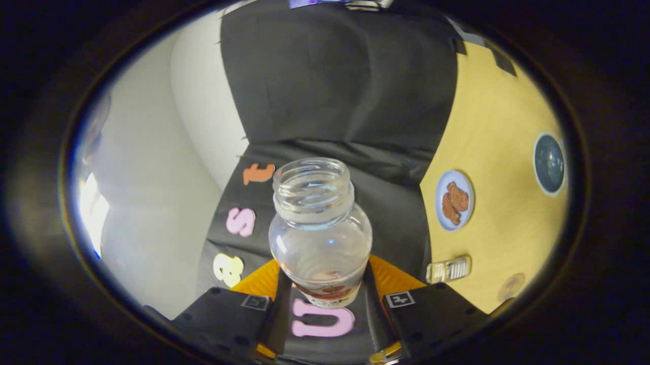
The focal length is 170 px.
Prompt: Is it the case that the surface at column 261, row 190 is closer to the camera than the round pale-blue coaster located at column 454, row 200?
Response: No.

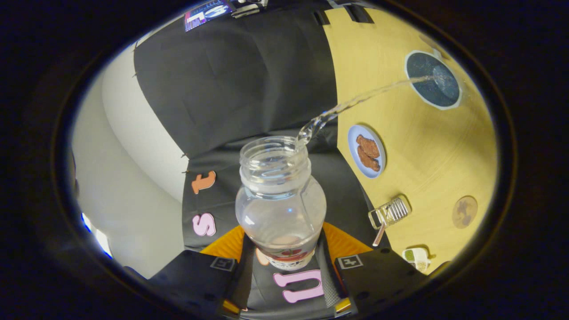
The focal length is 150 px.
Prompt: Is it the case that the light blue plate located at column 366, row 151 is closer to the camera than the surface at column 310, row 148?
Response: Yes.

